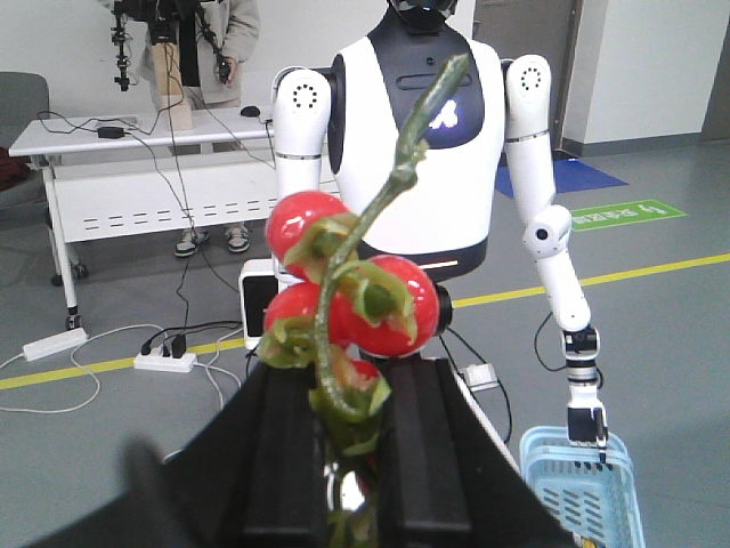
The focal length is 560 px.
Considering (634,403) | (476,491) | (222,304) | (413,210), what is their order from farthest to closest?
(222,304), (634,403), (413,210), (476,491)

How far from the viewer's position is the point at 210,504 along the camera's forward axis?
7.8 centimetres

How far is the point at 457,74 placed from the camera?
17.3 centimetres

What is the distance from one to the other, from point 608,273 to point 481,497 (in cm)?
300.2

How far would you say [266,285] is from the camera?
218.1 centimetres

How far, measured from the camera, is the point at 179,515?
0.246 ft

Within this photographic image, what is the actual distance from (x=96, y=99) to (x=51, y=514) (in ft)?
8.367

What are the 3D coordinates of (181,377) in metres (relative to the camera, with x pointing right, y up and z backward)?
(-0.626, -0.475, -2.093)

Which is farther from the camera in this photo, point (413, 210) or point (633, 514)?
point (633, 514)

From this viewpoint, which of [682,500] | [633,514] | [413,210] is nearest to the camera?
[413,210]

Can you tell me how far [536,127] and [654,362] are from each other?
1487mm

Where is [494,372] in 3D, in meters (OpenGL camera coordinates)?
(0.541, -0.467, -2.129)

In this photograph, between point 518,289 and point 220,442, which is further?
point 518,289

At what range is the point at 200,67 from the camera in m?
2.652

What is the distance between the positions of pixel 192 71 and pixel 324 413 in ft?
9.130

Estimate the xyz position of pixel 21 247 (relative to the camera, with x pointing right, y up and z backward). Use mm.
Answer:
(-1838, 11, -3165)

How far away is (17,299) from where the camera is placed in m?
2.650

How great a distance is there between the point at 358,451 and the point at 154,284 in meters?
2.810

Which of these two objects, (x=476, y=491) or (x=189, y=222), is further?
(x=189, y=222)

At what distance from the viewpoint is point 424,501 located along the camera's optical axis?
8.3cm

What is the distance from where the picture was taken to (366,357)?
0.373ft

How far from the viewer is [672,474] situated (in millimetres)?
1691

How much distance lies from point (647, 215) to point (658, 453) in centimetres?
208.4
